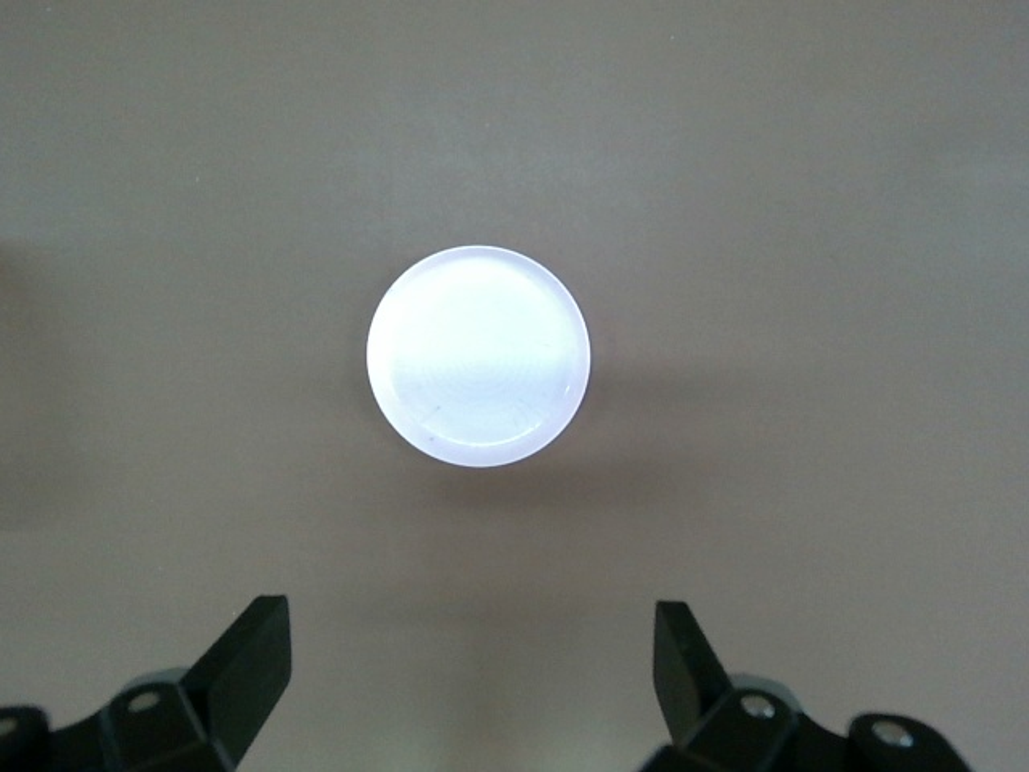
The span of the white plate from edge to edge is 7.2 inches.
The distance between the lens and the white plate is 20.6 inches.
